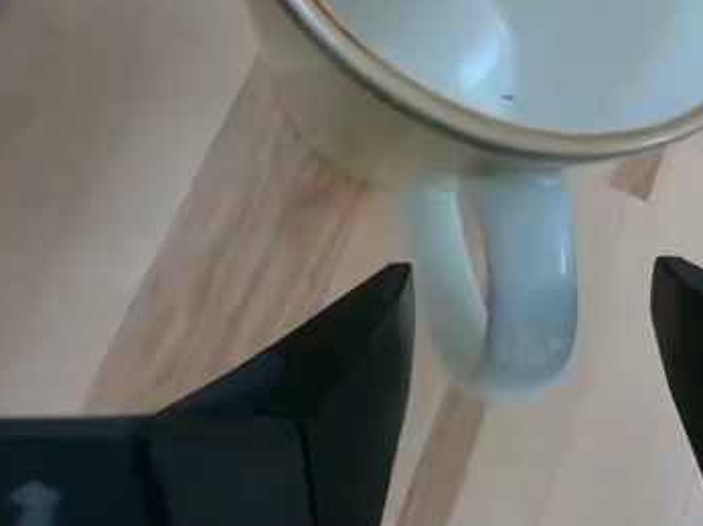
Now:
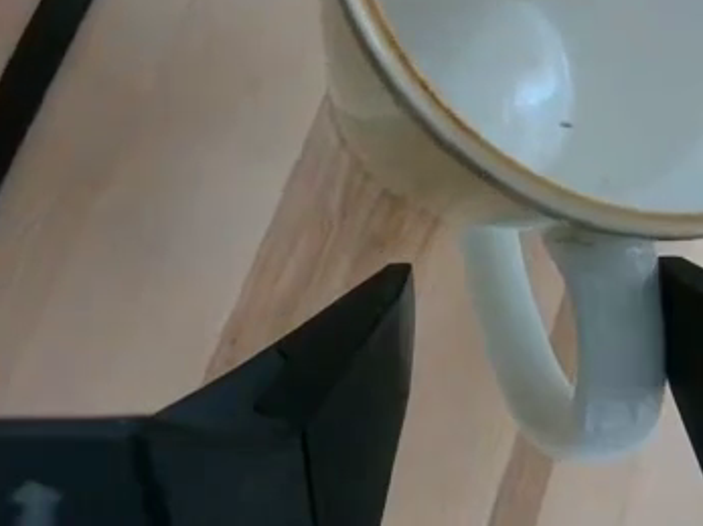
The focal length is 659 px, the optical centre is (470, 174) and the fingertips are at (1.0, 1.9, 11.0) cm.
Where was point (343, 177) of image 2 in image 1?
[273, 134]
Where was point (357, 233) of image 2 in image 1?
[285, 191]
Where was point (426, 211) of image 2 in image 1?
[354, 176]
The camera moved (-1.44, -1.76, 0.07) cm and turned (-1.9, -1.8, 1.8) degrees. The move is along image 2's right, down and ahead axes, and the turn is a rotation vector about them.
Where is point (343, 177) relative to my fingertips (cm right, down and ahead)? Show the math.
In image 1: (273, 134)
Lens distortion: small
Without the rotation = (273, 134) rotated by (1.9, 1.8, -1.8) degrees = (293, 118)
Parallax in y = 118 - 177 = -59 px
Pixels from centre = 118 - 174 = -56 px
Depth = (focal length × move down - pixels from centre × move ahead) / parallax = (659 × (-1.76) - (-56) × 0.07) / (-59) = (-1159.84 - (-3.92)) / (-59) = -1155.92 / (-59) = 19.6 cm
Right of the camera = (x - centre x) × depth / focal length = (343 - 470) × 19.6 / 659 = -3.8 cm
Down from the camera = (y - centre y) × depth / focal length = (177 - 174) × 19.6 / 659 = 0.1 cm
Offset = (right, down, depth) - fingertips = (-3.8, 0.1, 19.6) - (1.0, 1.9, 11.0) = (-4.8, -1.8, 8.6) cm
Would the fingertips close on that exact spot? no
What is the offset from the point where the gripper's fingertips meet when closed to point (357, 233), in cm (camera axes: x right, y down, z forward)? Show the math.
In image 1: (285, 191)
Lens distortion: small
Without the rotation = (285, 191) rotated by (1.9, 1.8, -1.8) degrees = (307, 175)
Parallax in y = 175 - 233 = -58 px
Pixels from centre = 175 - 174 = 1 px
Depth = (focal length × move down - pixels from centre × move ahead) / parallax = (659 × (-1.76) - 1 × 0.07) / (-58) = (-1159.84 - 0.07) / (-58) = -1159.91 / (-58) = 20.0 cm
Right of the camera = (x - centre x) × depth / focal length = (357 - 470) × 20.0 / 659 = -3.4 cm
Down from the camera = (y - centre y) × depth / focal length = (233 - 174) × 20.0 / 659 = 1.8 cm
Offset = (right, down, depth) - fingertips = (-3.4, 1.8, 20.0) - (1.0, 1.9, 11.0) = (-4.4, -0.1, 9.0) cm
Would the fingertips close on that exact spot? no
